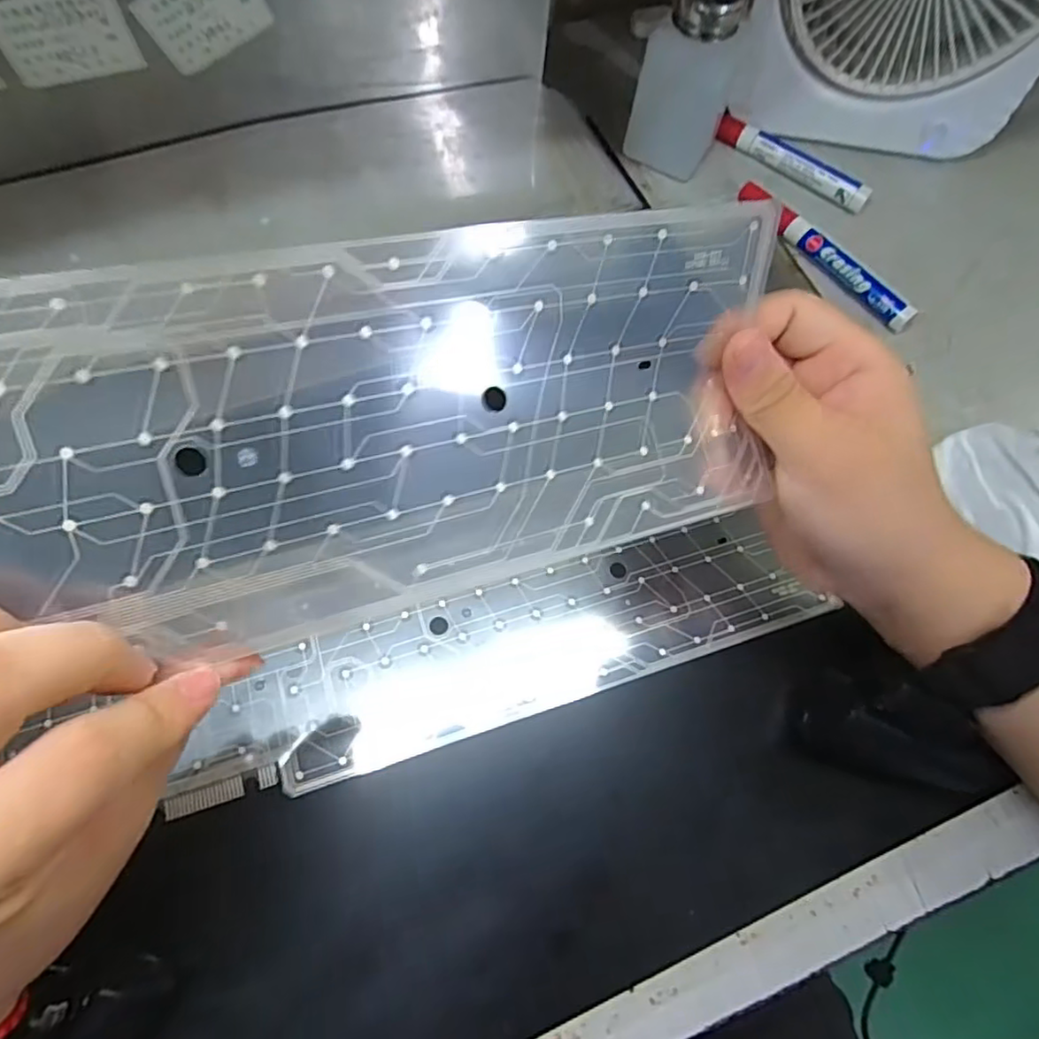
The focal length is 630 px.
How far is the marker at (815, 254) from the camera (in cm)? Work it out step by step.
Edges: (743, 184), (908, 325)
Physical span across the view ≈ 14.1 cm
Apparent span = √((908 − 743)² + (325 − 184)²) = 217 px
Depth = focal length × physical span / apparent span = 630 × 14.1 / 217 = 40.9 cm
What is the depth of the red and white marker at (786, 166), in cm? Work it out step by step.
Edges: (718, 123), (866, 203)
Physical span across the view ≈ 11.8 cm
Apparent span = √((866 − 718)² + (203 − 123)²) = 168 px
Depth = focal length × physical span / apparent span = 630 × 11.8 / 168 = 44.2 cm
